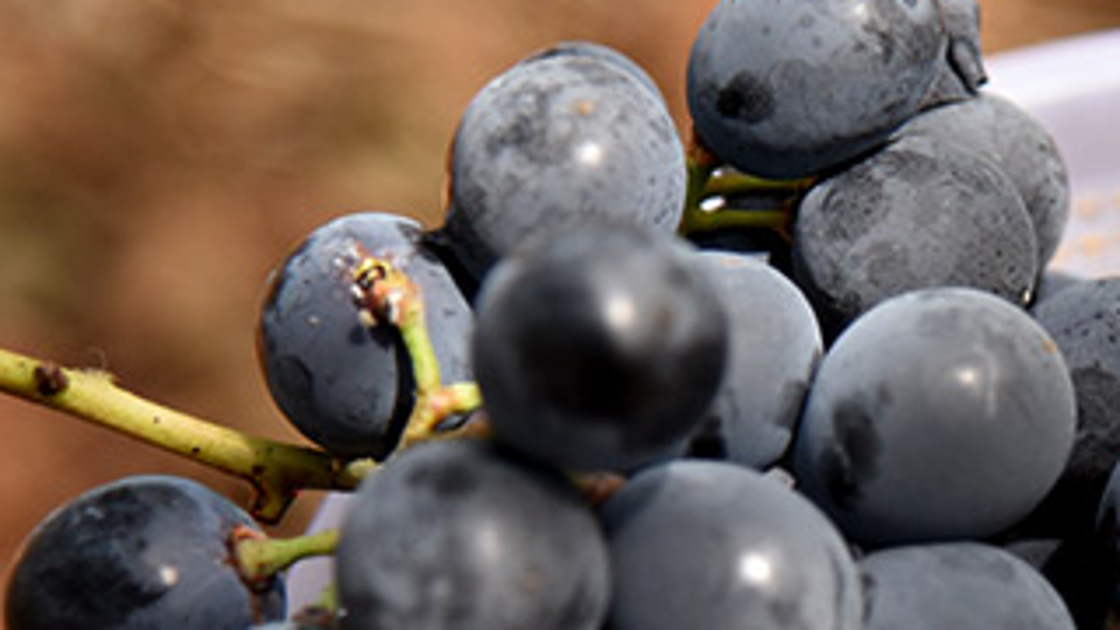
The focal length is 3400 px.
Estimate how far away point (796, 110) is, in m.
0.275
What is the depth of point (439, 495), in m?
0.236
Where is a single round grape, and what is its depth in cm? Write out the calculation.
Position in the image: (936, 421)
Opposite edges: (803, 488), (1058, 355)
Size in the image = √((1058 − 803)² + (488 − 355)²) = 288 px
True size ≈ 2.2 cm
Distance = focal length × true size / size in the image = 3400 × 2.2 / 288 = 26.0 cm
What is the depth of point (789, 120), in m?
0.275
